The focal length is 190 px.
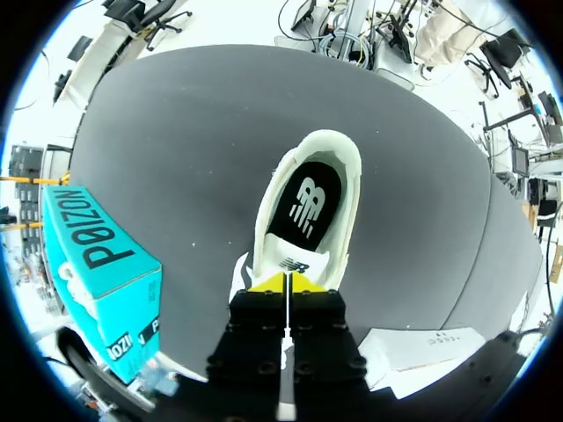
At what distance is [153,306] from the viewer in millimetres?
235

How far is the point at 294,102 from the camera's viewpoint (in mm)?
231

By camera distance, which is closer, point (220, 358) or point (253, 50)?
point (220, 358)

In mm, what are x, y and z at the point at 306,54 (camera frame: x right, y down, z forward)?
(35, -253, 227)

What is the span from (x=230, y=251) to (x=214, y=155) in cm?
13.8

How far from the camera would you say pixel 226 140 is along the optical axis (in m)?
0.24

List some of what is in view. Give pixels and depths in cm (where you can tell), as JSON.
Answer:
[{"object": "white box", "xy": [422, 343]}, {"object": "shoe", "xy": [339, 176]}, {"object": "black insole", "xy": [308, 204], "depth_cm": 18.7}]

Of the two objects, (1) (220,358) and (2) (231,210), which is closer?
(1) (220,358)

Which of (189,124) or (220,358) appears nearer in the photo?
(220,358)

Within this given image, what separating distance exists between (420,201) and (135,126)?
527 mm

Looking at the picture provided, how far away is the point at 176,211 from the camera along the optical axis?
0.819 ft

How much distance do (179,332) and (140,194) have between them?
10.84 inches

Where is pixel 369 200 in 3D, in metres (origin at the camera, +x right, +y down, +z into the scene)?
(0.112, -0.010, 0.228)

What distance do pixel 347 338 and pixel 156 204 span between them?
31.4 centimetres

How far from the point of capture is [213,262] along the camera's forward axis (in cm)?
24.7

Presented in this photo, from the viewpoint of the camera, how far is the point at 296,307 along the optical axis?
76 mm

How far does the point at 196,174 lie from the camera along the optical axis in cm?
24.5

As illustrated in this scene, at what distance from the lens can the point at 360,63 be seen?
0.72 metres
